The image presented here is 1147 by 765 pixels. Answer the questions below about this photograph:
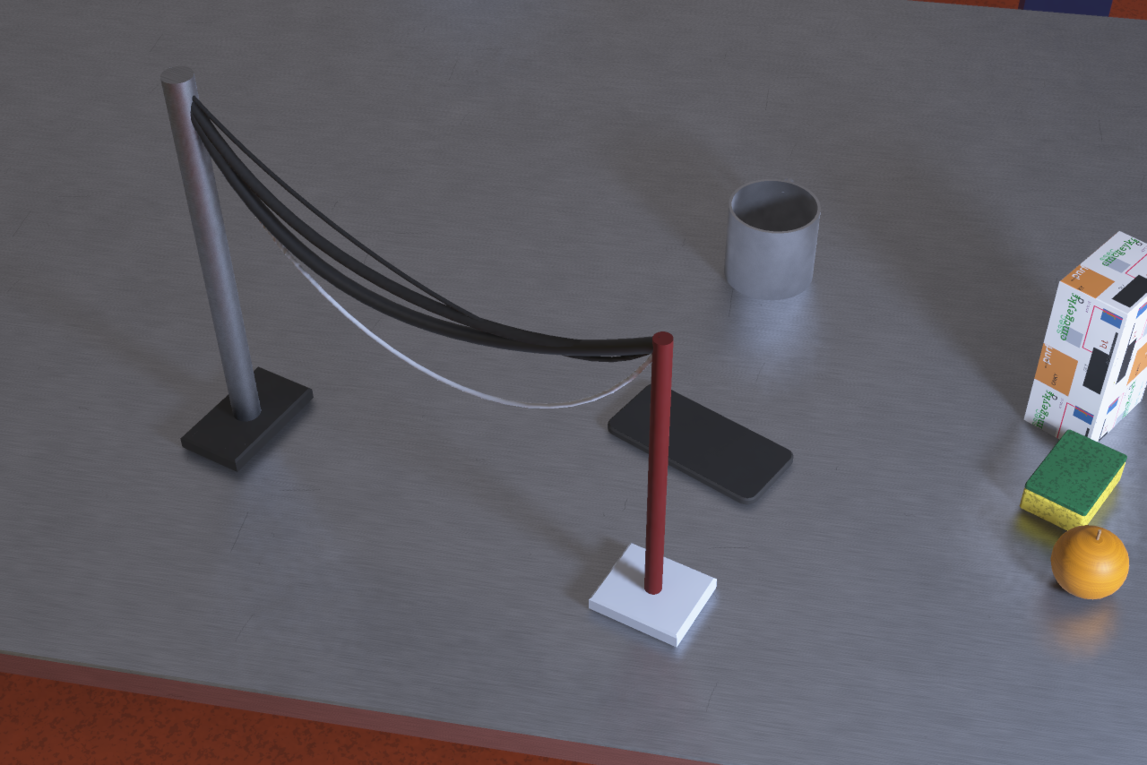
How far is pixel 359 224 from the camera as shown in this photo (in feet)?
5.49

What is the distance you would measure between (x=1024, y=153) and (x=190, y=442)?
97.5 centimetres

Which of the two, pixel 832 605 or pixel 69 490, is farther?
pixel 69 490

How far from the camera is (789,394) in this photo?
1.47m

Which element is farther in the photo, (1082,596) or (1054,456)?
(1054,456)

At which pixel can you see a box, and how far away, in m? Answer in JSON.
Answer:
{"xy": [1094, 344], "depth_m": 1.339}

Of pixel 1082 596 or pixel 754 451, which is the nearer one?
pixel 1082 596

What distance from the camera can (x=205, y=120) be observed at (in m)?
1.21

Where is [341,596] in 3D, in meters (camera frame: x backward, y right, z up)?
(-1.296, -0.192, -0.177)

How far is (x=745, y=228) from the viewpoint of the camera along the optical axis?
60.19 inches

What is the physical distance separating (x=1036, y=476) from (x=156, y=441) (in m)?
0.79

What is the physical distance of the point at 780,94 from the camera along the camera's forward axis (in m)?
1.86

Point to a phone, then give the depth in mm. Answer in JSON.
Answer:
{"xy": [707, 446], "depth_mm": 1410}

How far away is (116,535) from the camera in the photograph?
134.8cm

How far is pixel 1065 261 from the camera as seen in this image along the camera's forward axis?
5.305 ft

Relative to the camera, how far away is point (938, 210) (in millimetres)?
1684

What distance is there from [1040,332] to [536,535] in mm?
556

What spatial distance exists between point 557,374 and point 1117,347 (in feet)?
1.66

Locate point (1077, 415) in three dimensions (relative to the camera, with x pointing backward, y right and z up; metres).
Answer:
(-1.393, 0.449, -0.029)
